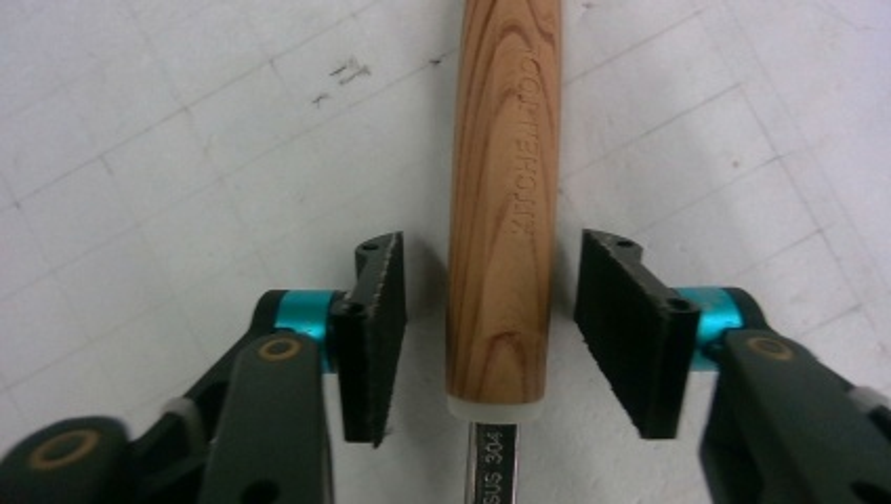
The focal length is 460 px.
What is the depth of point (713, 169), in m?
0.101
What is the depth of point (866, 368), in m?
0.102
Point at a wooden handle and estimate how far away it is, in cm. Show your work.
Position in the image: (509, 85)
Endpoints: (451, 199), (554, 204)
Size in pixels = sqrt((554 - 451)^2 + (204 - 199)^2) = 103 px
Real size: about 2.0 cm
Depth = focal length * real size / size in pixels = 460 * 2.0 / 103 = 8.9 cm
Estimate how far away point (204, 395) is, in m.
0.066
